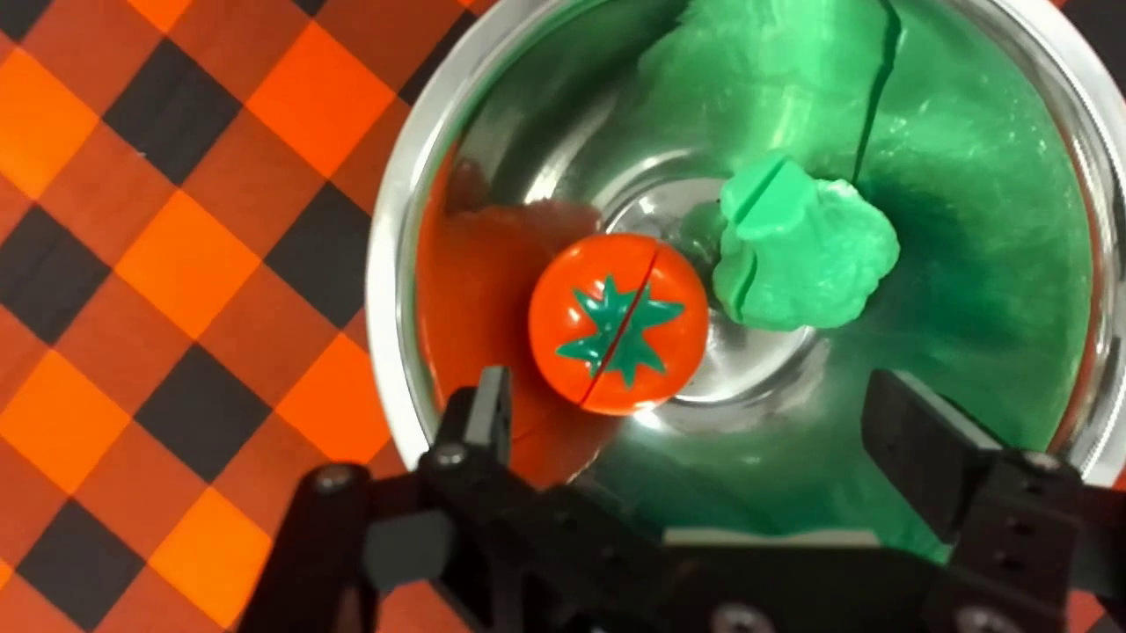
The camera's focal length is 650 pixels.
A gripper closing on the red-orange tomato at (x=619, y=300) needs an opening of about 58 millimetres.
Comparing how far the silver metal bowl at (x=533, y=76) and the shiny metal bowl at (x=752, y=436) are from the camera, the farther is the shiny metal bowl.
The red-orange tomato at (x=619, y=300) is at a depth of 206 millimetres.
